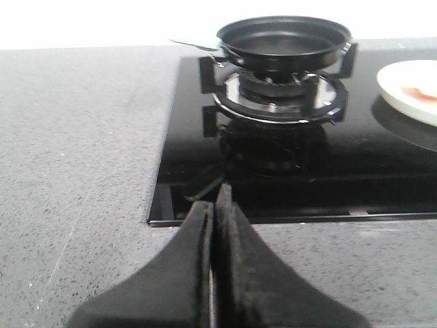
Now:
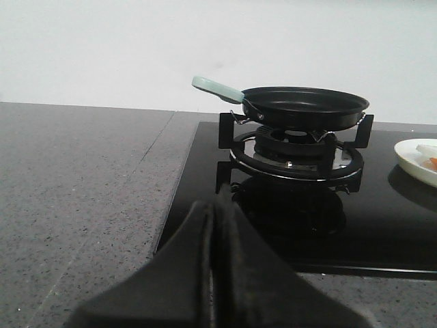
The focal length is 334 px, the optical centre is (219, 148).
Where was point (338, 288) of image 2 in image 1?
[314, 236]
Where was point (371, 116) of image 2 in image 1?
[355, 45]
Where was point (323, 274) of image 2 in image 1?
[303, 223]
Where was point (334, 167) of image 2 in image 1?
[317, 105]
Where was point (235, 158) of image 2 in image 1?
[219, 103]
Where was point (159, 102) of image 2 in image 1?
[137, 37]
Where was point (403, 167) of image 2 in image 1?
[386, 99]
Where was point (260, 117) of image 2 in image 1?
[239, 61]
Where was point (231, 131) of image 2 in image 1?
[213, 75]
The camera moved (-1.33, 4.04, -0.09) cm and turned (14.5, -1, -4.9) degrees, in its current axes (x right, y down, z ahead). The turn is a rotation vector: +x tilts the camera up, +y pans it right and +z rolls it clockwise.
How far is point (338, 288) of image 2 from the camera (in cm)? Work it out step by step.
In image 1: (314, 236)
Lens distortion: small
Corrected for the turn = (314, 236) rotated by (-14.5, 1, 4.9) degrees = (319, 345)
Shift in y = 345 − 288 = 57 px
Pixels from centre = 345 − 148 = 197 px
Depth = (focal length × move down − pixels from centre × move ahead) / shift = (334 × 4.04 − 197 × (-0.09)) / 57 = (1349.36 − (-17.73)) / 57 = 1367.09 / 57 = 24.0 cm
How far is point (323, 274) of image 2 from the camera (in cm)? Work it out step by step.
In image 1: (303, 223)
Lens distortion: small
Corrected for the turn = (303, 223) rotated by (-14.5, 1, 4.9) degrees = (307, 328)
Shift in y = 328 − 274 = 54 px
Pixels from centre = 328 − 148 = 180 px
Depth = (focal length × move down − pixels from centre × move ahead) / shift = (334 × 4.04 − 180 × (-0.09)) / 54 = (1349.36 − (-16.2)) / 54 = 1365.56 / 54 = 25.3 cm
